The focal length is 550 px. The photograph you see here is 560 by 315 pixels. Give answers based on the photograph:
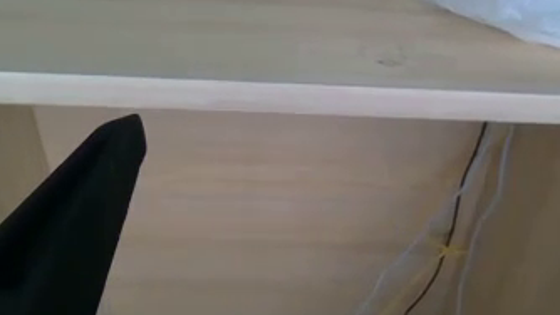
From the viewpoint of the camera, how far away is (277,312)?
3.746 feet

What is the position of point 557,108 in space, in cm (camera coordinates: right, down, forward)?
(15.7, -2.8, 30.0)

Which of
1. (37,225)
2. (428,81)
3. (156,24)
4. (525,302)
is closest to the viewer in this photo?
(37,225)

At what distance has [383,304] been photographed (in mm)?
1103

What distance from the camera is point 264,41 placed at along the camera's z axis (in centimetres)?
33.3

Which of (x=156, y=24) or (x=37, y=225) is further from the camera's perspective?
(x=156, y=24)

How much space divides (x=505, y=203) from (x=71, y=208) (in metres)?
0.825

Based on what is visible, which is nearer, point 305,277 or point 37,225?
point 37,225

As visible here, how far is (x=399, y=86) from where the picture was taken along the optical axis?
0.978 feet

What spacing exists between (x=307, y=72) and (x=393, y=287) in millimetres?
846

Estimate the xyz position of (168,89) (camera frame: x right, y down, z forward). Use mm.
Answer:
(-60, -36, 302)

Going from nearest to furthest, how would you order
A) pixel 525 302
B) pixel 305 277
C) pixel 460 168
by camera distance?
pixel 525 302
pixel 460 168
pixel 305 277

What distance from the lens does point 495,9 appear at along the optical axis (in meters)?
0.327

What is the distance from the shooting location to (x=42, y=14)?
1.160 ft

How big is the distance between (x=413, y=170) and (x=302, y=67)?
629 millimetres

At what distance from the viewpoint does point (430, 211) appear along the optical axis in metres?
0.953

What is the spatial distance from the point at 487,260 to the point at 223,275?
0.493m

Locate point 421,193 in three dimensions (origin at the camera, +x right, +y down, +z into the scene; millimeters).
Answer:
(242, 63, 928)

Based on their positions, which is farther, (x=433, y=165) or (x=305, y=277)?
(x=305, y=277)

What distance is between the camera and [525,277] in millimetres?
767

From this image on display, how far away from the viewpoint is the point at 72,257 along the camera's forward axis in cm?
9.6

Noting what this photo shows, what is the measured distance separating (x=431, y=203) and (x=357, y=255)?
180 millimetres

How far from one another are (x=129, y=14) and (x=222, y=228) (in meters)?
0.682
